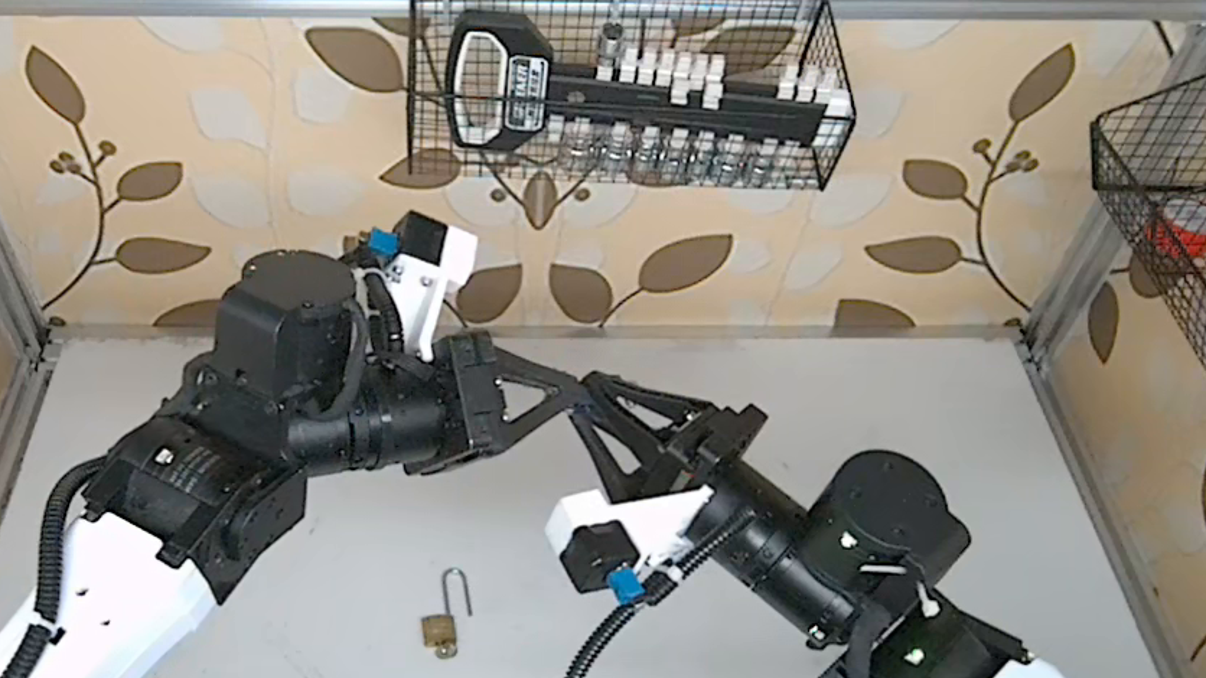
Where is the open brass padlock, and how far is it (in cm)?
(439, 632), 98.4 cm
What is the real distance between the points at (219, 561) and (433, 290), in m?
0.21
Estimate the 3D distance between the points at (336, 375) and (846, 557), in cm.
27.2
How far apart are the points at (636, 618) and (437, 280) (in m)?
0.22
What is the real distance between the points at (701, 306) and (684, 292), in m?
0.03
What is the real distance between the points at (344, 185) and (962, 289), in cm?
71.6
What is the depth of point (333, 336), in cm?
51.9
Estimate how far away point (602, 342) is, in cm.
127.2
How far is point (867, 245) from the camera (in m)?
1.18
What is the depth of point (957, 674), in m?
0.55
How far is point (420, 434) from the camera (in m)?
0.58
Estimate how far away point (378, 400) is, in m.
0.57
